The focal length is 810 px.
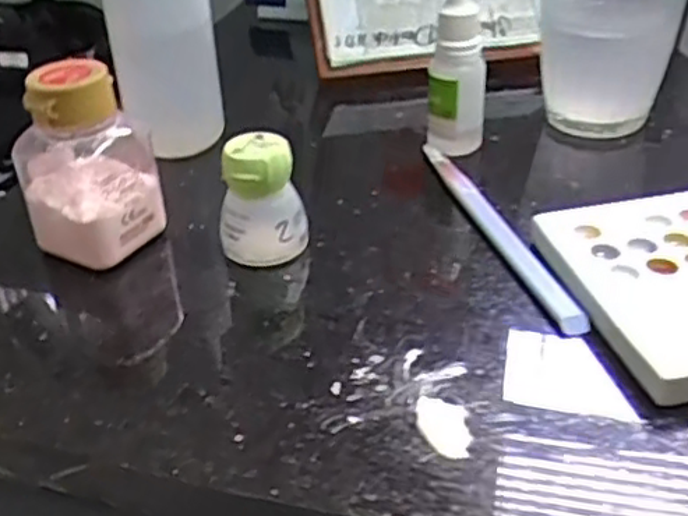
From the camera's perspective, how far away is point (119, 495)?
237mm

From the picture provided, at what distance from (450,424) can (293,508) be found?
5.2cm

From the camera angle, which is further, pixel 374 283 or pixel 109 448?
pixel 374 283

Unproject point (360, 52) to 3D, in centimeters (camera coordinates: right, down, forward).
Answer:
(0.9, -11.7, 46.0)

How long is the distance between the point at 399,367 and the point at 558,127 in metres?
0.194

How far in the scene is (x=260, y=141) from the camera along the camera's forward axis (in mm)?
302

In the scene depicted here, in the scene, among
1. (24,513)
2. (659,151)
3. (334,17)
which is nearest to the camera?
(24,513)

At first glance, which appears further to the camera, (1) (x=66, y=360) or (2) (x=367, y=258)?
(2) (x=367, y=258)

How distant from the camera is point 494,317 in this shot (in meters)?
0.275

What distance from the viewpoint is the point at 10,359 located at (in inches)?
10.59

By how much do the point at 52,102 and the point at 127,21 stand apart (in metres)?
0.091

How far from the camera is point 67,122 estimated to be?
0.285 meters

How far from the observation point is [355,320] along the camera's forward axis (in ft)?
0.918

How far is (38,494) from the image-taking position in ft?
0.818

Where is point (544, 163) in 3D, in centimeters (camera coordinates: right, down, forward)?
(9.0, -4.2, 37.0)

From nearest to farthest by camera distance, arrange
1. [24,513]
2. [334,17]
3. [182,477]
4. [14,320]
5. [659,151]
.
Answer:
[182,477]
[24,513]
[14,320]
[659,151]
[334,17]

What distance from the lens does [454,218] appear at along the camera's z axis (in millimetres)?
328

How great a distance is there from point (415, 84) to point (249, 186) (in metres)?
0.206

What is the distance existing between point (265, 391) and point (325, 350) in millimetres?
27

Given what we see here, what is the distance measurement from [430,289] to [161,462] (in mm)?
116

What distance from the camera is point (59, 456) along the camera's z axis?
9.37 inches

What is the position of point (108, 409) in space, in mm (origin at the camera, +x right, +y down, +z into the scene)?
(-72, 46, 247)

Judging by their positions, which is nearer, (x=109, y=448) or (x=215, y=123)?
(x=109, y=448)
